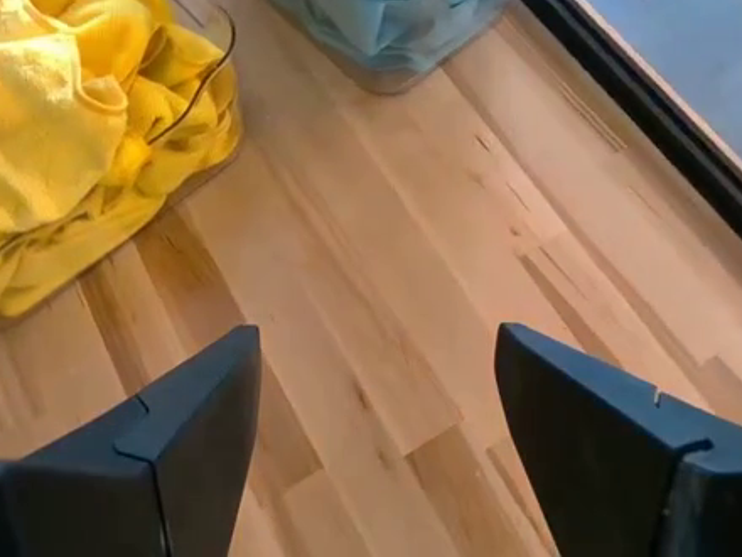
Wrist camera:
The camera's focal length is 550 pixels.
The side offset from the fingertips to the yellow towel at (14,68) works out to 17.0 centimetres to the left.
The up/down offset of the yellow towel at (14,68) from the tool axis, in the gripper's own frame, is 4.7 centimetres up.
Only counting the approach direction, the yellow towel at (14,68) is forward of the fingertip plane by 18.9 centimetres.
